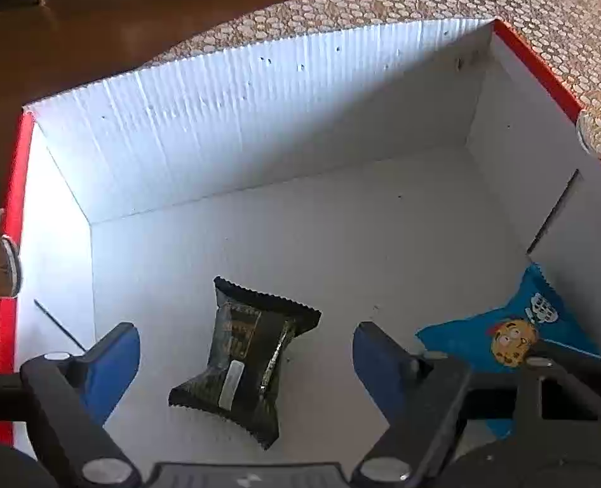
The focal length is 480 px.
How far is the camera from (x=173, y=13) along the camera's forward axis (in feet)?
4.44

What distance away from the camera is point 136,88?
22.8cm

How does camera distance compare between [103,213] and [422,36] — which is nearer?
[422,36]

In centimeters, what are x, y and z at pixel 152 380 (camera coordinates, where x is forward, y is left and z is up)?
(24.6, 8.0, -7.6)

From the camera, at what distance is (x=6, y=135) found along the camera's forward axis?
3.612ft

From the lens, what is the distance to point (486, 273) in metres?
0.28

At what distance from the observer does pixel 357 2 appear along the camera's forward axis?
0.46 metres

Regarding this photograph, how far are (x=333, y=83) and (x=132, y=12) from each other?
55.98 inches

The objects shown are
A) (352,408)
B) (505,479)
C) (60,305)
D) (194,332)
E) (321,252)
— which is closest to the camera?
(505,479)

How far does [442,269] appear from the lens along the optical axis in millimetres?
281

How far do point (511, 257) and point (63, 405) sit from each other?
273mm

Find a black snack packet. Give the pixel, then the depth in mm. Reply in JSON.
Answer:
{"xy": [245, 359], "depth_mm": 221}

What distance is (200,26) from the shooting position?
1.31 meters

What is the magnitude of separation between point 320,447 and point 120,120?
20.3 cm

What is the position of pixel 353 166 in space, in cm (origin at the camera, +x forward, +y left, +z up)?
(32.3, -3.7, 5.3)

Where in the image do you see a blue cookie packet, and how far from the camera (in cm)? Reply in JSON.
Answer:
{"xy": [513, 335], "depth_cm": 21.7}

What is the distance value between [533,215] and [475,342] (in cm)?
9.8

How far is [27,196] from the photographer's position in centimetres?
19.1

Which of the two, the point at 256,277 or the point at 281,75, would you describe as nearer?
the point at 281,75
